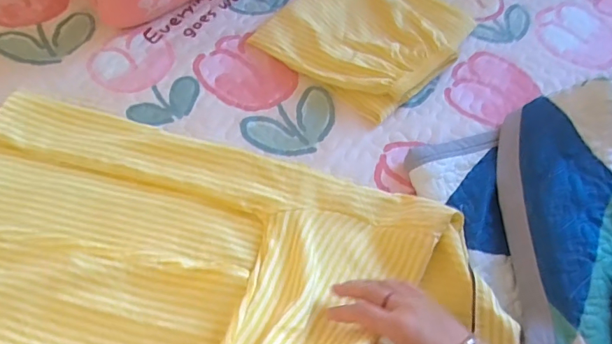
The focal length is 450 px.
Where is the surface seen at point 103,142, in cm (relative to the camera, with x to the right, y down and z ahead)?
(-25.4, -3.7, 58.7)

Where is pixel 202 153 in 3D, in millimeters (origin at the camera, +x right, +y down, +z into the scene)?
(-130, -24, 579)

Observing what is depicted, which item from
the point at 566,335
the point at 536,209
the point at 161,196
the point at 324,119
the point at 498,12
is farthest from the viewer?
the point at 498,12

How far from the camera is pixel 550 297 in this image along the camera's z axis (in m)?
0.461

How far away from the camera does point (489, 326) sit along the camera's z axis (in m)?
0.452

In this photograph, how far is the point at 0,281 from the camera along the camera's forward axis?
0.496m

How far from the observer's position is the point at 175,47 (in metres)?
0.681

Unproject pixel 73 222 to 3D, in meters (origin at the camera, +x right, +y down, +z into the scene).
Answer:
(-0.261, 0.057, 0.531)

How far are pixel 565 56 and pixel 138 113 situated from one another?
0.651m

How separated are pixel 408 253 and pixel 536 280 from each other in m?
0.139

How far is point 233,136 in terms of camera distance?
24.11 inches

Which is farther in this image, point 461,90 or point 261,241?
point 461,90

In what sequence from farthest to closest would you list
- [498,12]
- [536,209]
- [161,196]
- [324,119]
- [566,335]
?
1. [498,12]
2. [324,119]
3. [161,196]
4. [536,209]
5. [566,335]

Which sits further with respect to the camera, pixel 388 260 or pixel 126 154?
pixel 126 154

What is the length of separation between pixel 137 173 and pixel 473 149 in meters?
0.429

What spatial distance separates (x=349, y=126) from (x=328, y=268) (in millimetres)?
212

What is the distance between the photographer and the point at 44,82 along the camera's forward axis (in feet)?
2.137

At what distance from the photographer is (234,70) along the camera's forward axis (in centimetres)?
66.7

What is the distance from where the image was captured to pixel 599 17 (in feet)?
2.396

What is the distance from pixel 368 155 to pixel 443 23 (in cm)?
26.0

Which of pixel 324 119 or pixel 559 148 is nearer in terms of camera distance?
pixel 559 148

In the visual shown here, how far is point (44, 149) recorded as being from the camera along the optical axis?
57.8cm

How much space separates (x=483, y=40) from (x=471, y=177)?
0.280 m
